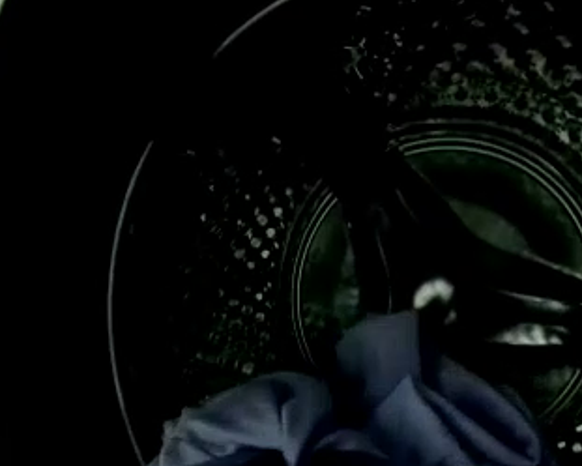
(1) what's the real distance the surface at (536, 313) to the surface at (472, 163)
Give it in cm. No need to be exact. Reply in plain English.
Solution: As the crow flies, the surface at (536, 313) to the surface at (472, 163) is 23 centimeters.
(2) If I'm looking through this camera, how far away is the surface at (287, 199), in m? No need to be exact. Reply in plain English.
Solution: The z-distance from the camera to the surface at (287, 199) is 0.44 meters.
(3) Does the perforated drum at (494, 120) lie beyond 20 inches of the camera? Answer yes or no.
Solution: No.
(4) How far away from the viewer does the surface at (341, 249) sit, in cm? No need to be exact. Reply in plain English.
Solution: From where the picture was taken, the surface at (341, 249) is about 47 centimeters away.
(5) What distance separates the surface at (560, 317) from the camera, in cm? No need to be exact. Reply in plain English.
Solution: The z-distance from the camera to the surface at (560, 317) is 28 centimeters.
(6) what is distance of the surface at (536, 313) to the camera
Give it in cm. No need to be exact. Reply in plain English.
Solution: The distance from the camera to the surface at (536, 313) is 30 centimeters.
